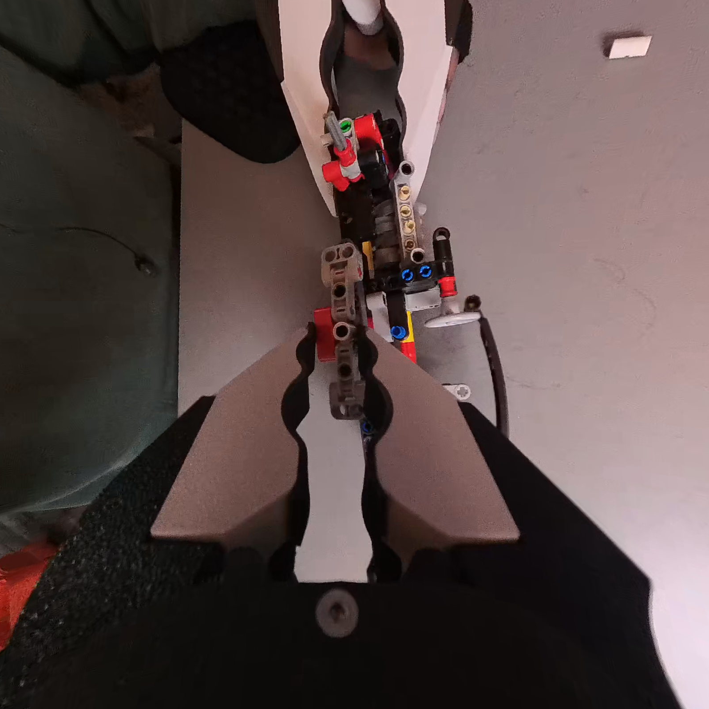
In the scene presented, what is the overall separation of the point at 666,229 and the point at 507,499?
0.678 feet

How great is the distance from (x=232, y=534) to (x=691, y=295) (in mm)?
243

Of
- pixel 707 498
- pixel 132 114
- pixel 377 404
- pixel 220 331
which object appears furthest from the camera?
pixel 132 114

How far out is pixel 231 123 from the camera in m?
0.295

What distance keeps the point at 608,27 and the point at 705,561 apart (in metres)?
0.290

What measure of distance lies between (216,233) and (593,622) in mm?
355

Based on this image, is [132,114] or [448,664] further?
[132,114]

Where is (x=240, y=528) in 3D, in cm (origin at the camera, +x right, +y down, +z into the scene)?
(-2.1, 3.1, 6.2)

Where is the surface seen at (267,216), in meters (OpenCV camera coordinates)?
(-0.077, -0.116, 0.305)

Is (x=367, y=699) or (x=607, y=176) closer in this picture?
(x=367, y=699)

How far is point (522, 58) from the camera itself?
0.224m

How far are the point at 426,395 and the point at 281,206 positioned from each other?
0.838 ft

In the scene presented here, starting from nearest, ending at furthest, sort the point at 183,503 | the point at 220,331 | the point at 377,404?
the point at 183,503 < the point at 377,404 < the point at 220,331

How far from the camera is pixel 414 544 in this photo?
0.225ft

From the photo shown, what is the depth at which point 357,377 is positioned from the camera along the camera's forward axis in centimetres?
14.6

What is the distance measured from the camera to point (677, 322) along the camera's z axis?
0.644 ft

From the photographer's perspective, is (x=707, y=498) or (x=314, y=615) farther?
(x=707, y=498)

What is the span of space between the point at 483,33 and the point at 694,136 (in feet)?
0.441

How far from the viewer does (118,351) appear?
1.009ft

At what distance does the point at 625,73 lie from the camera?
20.4 cm

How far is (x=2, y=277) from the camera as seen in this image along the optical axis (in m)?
0.247

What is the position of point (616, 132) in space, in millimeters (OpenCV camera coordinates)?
(142, -121, 206)

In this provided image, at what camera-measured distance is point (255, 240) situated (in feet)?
1.019
